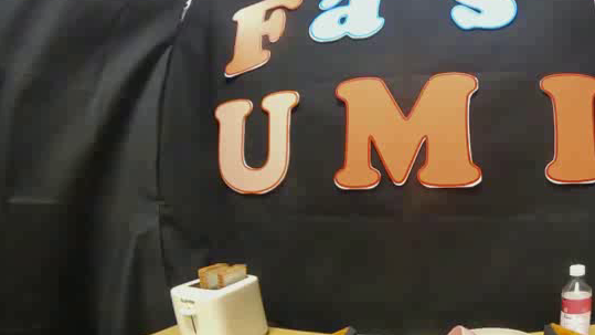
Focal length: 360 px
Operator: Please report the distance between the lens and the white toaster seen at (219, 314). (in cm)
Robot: 63.1
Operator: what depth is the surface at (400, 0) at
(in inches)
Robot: 34.8
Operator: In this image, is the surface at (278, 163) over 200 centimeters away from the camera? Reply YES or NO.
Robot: NO
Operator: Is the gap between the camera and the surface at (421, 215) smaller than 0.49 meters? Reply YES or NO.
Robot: NO
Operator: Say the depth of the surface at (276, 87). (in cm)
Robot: 99.5
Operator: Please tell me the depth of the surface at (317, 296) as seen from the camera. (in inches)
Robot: 34.0
